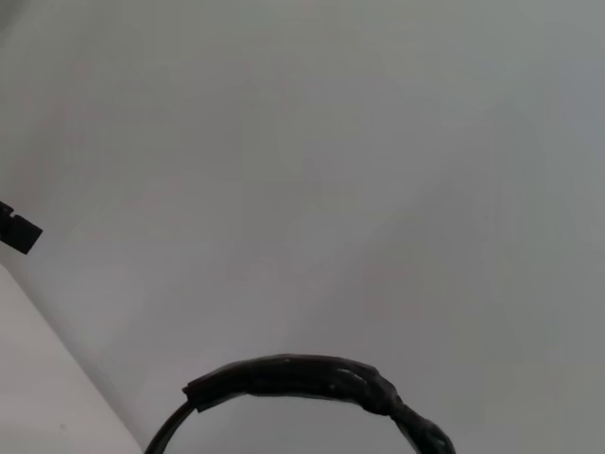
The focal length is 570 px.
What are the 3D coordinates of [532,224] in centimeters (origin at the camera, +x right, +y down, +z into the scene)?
(17.2, -0.3, 44.3)

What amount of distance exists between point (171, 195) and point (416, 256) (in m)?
0.269

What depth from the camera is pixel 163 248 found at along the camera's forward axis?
58.3 centimetres

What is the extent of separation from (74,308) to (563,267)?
47.6cm

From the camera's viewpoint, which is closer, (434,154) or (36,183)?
(434,154)

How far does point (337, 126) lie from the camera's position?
53.5cm

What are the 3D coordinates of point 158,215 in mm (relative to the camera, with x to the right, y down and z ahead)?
(-157, -14, 597)

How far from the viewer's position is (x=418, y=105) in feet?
1.664

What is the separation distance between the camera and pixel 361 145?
52.0 centimetres

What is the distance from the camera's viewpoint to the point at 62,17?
2.450 feet

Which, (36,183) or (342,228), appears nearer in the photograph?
(342,228)

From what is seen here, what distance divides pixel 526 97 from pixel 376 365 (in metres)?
0.248

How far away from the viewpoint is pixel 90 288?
23.96 inches

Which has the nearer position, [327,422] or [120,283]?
[327,422]

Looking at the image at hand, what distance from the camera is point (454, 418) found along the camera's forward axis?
0.423 m

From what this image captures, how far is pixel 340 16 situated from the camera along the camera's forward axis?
56.6 cm

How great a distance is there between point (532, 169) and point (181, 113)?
36.3 cm

